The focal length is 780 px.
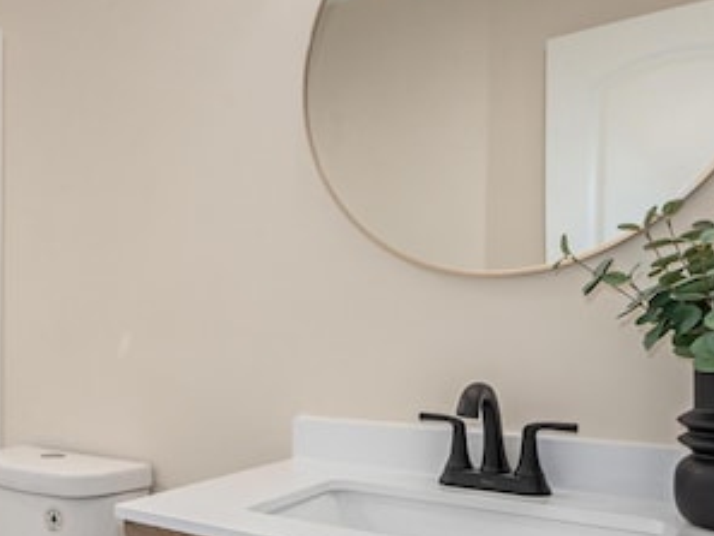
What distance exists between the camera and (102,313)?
1831 mm

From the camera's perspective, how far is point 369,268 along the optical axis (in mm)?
1492

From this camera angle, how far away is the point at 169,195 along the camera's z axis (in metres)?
1.75

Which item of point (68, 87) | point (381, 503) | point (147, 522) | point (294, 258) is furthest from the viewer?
point (68, 87)

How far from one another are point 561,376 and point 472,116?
47 cm

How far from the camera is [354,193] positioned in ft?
4.98

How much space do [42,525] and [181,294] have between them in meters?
0.60

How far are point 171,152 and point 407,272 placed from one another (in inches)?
25.4

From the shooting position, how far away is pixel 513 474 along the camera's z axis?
127 cm

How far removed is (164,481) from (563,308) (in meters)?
0.93

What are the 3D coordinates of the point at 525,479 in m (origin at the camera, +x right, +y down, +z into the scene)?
(0.25, 0.32, 1.24)

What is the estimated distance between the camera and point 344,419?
58.1 inches

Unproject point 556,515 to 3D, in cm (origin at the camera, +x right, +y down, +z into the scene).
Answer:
(28, 36, 117)

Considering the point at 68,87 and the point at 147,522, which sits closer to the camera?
the point at 147,522

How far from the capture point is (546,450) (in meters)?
1.31

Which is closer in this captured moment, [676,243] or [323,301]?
[676,243]

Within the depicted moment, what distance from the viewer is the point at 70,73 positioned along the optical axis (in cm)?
194

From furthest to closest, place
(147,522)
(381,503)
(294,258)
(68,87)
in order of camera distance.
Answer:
(68,87), (294,258), (381,503), (147,522)

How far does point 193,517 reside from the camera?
3.36 feet

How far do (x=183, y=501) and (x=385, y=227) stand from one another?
2.07ft

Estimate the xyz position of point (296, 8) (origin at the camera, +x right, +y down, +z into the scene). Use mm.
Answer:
(-128, -511, 1609)

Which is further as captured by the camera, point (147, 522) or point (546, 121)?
point (546, 121)

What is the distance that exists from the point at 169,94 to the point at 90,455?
0.88 meters
